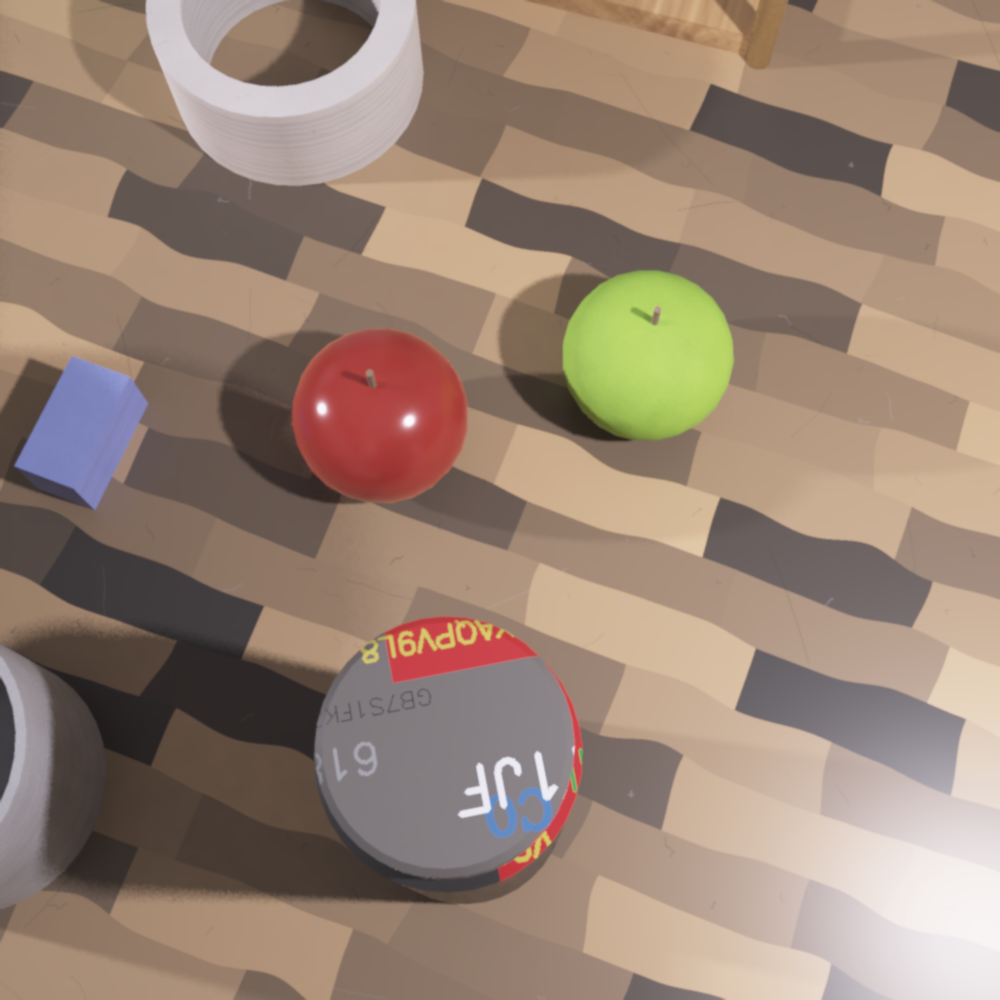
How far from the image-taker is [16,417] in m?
0.52

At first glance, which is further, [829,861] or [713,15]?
[713,15]

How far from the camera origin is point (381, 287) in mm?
532

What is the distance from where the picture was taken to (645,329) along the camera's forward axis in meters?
0.46

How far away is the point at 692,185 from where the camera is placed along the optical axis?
544 millimetres

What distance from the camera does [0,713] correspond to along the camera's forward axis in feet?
1.57

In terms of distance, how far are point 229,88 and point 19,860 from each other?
0.920 feet

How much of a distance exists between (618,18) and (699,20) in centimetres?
3.4

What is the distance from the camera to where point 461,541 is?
500mm

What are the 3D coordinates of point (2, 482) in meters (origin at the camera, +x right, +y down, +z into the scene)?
(-0.186, -0.007, 0.509)

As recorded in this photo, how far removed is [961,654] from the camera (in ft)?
1.59

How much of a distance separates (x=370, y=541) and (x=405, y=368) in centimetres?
7.3

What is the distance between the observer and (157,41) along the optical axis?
0.51 m

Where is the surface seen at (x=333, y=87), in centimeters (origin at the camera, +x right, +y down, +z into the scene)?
(-6.1, -15.2, 50.4)

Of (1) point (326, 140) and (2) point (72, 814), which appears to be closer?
(2) point (72, 814)

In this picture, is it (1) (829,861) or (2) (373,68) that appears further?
(2) (373,68)

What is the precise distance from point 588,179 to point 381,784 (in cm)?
30.3

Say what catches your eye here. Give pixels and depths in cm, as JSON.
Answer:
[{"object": "block", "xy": [82, 433], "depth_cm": 48.7}]
